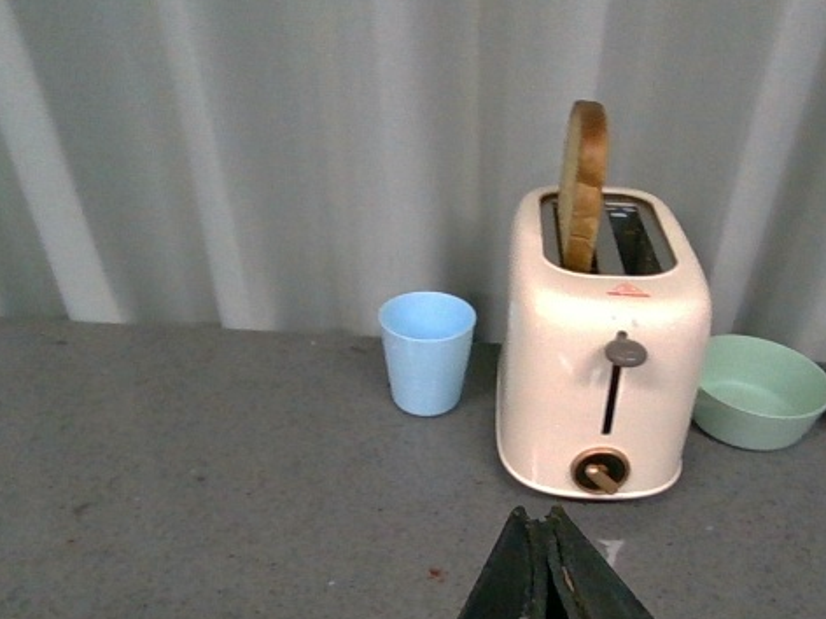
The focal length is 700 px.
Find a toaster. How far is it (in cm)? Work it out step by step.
Location: (602, 348)
Endpoints: (507, 334), (704, 353)
Size in the image = sqrt((704 - 507)^2 + (353 - 334)^2) = 198 px
Real size ≈ 12.7 cm
Distance = focal length * real size / size in the image = 700 * 12.7 / 198 = 44.9 cm
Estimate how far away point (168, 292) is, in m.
0.714
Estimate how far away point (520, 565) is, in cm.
8.4
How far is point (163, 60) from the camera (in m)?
0.556
